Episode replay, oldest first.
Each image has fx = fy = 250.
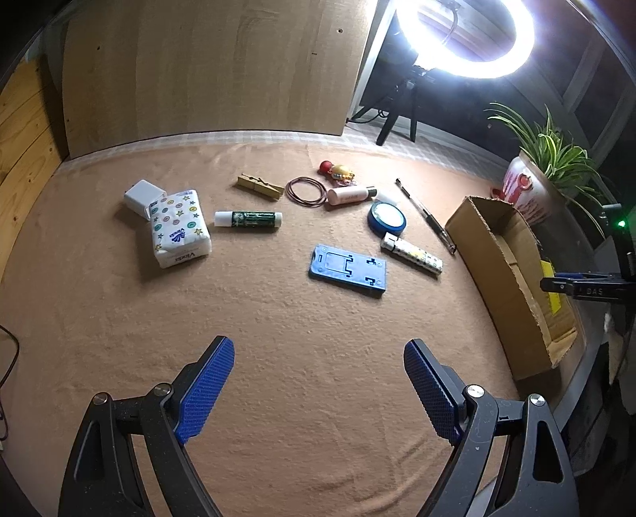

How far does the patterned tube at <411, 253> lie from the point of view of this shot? 28.6 cm.
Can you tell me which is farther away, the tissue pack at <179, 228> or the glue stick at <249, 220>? The glue stick.
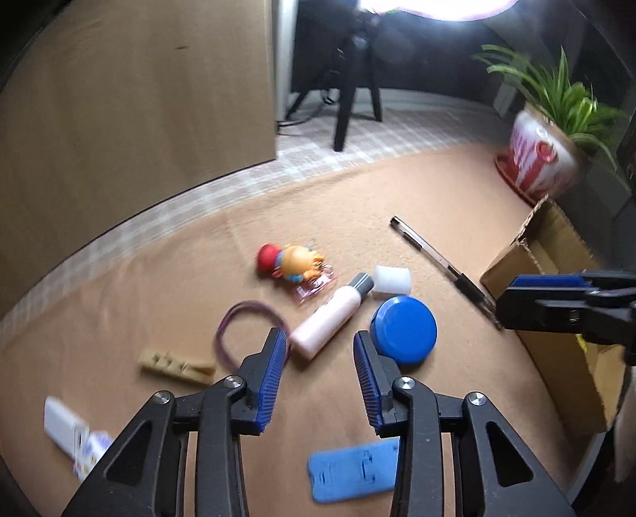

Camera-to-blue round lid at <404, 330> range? 17.0 cm.
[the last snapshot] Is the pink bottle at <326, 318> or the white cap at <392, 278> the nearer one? The pink bottle.
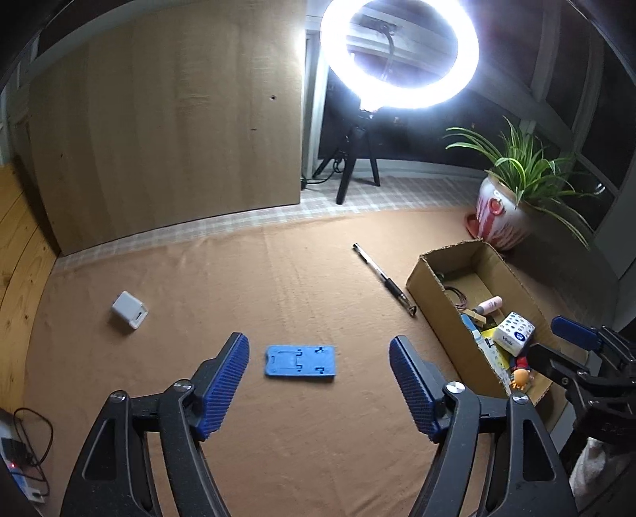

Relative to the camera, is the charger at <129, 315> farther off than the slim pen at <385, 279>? No.
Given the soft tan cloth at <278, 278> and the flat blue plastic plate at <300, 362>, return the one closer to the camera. The flat blue plastic plate.
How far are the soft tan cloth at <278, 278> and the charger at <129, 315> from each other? 23.2 cm.
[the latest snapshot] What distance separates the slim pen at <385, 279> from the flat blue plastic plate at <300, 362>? 18.8 cm.
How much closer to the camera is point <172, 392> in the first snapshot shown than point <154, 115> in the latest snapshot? 22.1 cm.
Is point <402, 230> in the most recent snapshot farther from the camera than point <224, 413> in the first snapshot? Yes.
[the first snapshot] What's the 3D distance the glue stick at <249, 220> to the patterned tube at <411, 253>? 19.5 cm.
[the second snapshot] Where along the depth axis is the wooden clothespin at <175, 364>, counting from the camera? 14.4 cm.
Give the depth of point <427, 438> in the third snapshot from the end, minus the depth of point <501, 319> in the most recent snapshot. -16.7 cm.
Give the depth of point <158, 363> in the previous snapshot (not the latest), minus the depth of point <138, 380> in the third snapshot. -8.9 cm.
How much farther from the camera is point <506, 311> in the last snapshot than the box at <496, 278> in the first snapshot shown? 8.5 cm.
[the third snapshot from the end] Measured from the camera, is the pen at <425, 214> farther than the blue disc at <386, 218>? Yes.
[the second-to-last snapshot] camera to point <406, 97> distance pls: 44.8 cm.
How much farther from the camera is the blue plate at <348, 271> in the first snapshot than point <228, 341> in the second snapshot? 8.8 cm.
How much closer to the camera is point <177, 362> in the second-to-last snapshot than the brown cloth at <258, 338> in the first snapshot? 5.8 cm.
